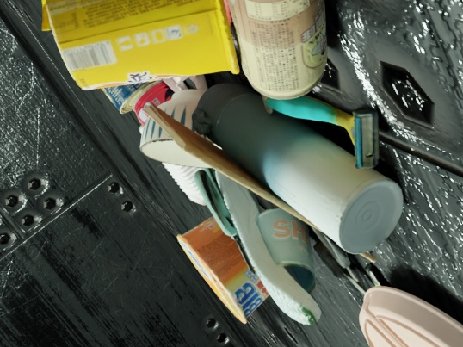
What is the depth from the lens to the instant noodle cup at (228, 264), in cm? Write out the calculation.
Edges: (195, 226), (254, 310)
Real size parallel to the image plane ≈ 14.1 cm
Apparent size = sqrt((254 - 195)^2 + (310 - 226)^2) = 103 px
Focal length ≈ 790 px
Depth = focal length * real size / apparent size = 790 * 14.1 / 103 = 108.1 cm
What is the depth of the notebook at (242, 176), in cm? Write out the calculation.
Edges: (155, 121), (320, 229)
Real size parallel to the image plane ≈ 18.2 cm
Apparent size = sqrt((320 - 155)^2 + (229 - 121)^2) = 197 px
Depth = focal length * real size / apparent size = 790 * 18.2 / 197 = 73.0 cm
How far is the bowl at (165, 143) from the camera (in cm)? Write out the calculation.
Edges: (188, 89), (188, 167)
Real size parallel to the image plane ≈ 8.4 cm
Apparent size = 167 - 89 = 78 px
Depth = focal length * real size / apparent size = 790 * 8.4 / 78 = 85.1 cm
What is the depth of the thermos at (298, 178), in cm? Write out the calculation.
Edges: (210, 88), (391, 233)
Real size parallel to the image plane ≈ 19.6 cm
Apparent size = sqrt((391 - 210)^2 + (233 - 88)^2) = 232 px
Depth = focal length * real size / apparent size = 790 * 19.6 / 232 = 66.7 cm
